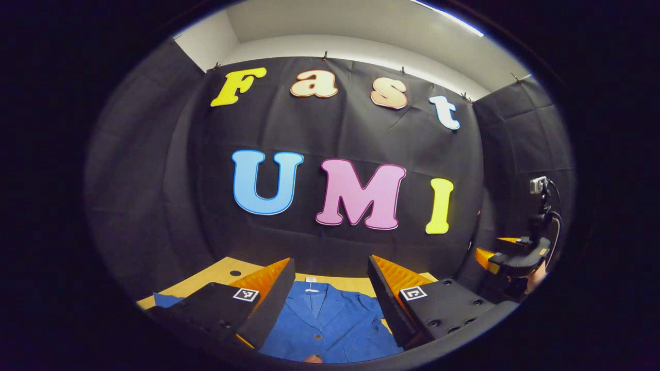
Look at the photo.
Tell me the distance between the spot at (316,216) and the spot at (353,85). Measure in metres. Around 0.730 metres.
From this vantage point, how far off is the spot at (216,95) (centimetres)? About 66.4 centimetres.
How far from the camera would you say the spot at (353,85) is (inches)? Estimated at 25.7 inches.
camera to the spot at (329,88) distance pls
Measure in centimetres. Close to 65.5 centimetres.
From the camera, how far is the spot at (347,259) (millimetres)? Depth: 706 millimetres.
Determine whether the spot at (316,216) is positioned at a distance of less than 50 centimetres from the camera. no
